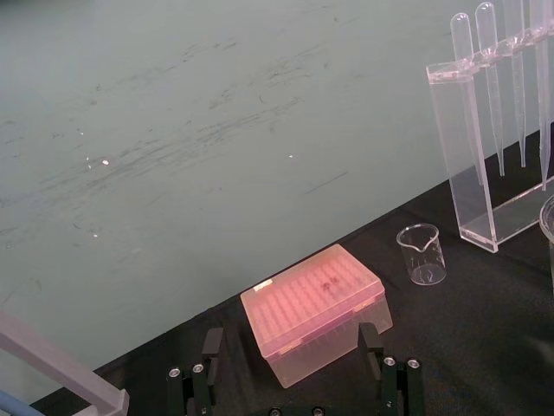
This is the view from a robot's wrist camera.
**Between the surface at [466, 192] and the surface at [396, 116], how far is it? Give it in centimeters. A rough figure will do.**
about 43 cm

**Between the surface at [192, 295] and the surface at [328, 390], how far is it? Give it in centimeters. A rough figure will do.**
about 47 cm

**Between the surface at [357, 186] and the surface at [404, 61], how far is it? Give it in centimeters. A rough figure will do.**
about 26 cm

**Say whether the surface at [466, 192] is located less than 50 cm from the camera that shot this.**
yes

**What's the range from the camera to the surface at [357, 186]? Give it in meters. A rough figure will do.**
about 0.73 m

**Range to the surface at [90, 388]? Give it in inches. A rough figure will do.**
about 13 in

